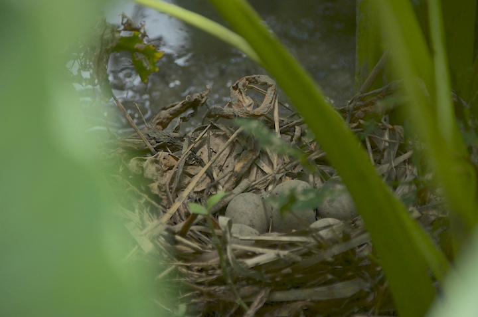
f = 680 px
How far into the scene is the twig @ (191, 185), counting from the camera? 0.650 m
If I'm looking through this camera, how far away is pixel (70, 3)? 0.282 m
the depth at the small green leaf @ (140, 54)? 0.643 m
Camera distance of pixel (34, 232)? 0.269 m
Camera-to-speckled egg @ (289, 218) range? 0.619 m
